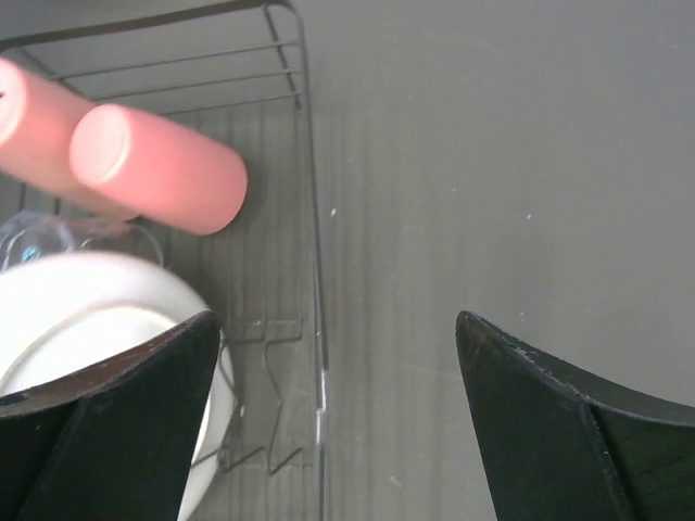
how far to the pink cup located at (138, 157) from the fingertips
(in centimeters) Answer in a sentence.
Measured from the fingertips, the pink cup located at (138, 157) is 18.7 centimeters away.

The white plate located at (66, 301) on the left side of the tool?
yes

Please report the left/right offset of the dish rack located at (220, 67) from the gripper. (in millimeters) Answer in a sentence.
The arm's lateral step to align the jaws with the dish rack located at (220, 67) is 119 millimeters to the left.

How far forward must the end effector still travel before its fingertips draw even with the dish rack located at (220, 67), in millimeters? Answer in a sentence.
For the fingertips to be even with the dish rack located at (220, 67), the arm must advance 333 millimeters.

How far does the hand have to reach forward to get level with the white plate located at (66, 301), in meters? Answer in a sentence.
In the gripper's forward direction, the gap from the tips to the white plate located at (66, 301) measures 0.056 meters.

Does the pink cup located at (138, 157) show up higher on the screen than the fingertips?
Yes.

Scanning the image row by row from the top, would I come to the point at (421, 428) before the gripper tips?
No.

